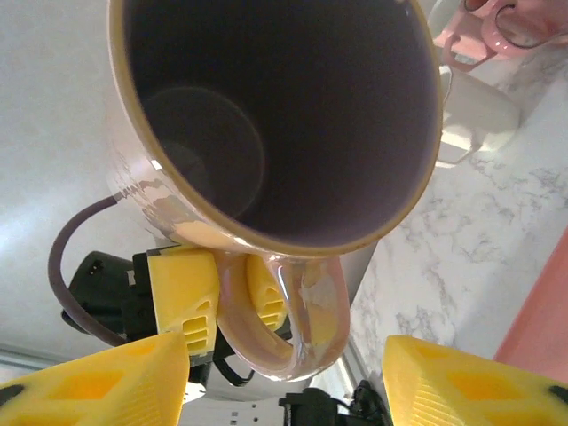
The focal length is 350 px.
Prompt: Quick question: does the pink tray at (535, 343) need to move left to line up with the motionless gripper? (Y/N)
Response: Y

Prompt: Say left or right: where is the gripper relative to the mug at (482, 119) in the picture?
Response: left

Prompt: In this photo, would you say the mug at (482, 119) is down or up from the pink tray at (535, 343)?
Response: up

